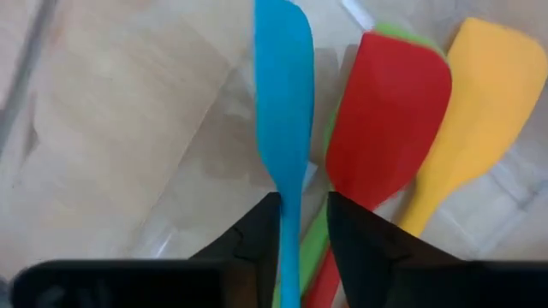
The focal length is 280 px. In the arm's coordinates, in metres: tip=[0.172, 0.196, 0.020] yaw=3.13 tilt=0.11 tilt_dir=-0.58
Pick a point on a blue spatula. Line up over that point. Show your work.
Blue spatula: at (283, 85)
Spot straight below the gripper: (301, 203)
Offset right in the picture: about -0.008 m
Offset up in the picture: about 0.045 m
Picture right, in the arm's axes = (cos(yaw), sin(yaw)) = (cos(3.13), sin(3.13)) = (-1.000, 0.012)
Picture up, in the arm's axes = (-sin(yaw), cos(yaw)) = (-0.012, -1.000)
Move = offset right * picture right + offset up * picture up = -0.008 * (-1.000, 0.012) + 0.045 * (-0.012, -1.000) = (0.007, -0.045) m
New position = tip + move = (0.172, 0.196) + (0.007, -0.045) = (0.179, 0.151) m
Distance to move = sqrt(0.007^2 + (-0.045)^2) = 0.046 m
Lined up before moving (within 0.02 m)? 0.046 >= 0.02, so no
